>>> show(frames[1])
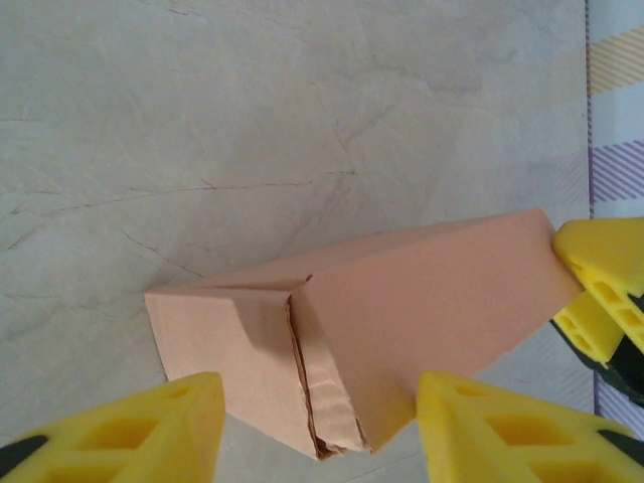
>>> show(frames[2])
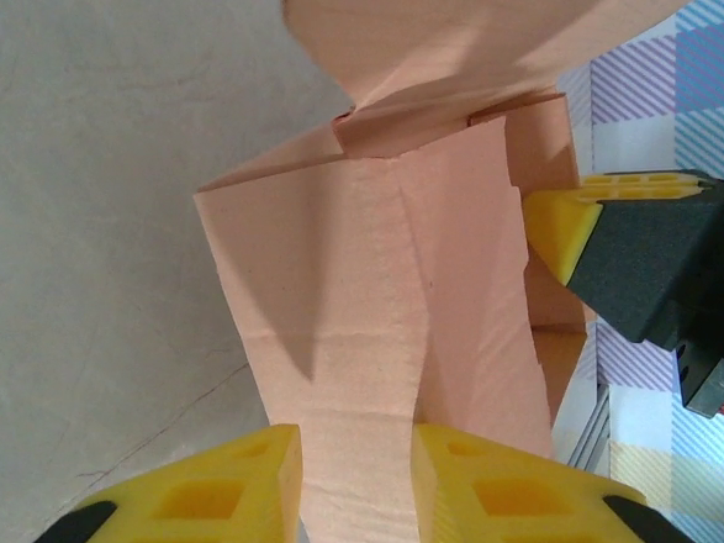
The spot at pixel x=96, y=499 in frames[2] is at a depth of 2.5 inches.
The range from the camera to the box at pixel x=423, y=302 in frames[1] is 4.4 inches.
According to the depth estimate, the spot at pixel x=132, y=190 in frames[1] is 6.4 inches from the camera.
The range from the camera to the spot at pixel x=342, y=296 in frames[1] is 3.8 inches.
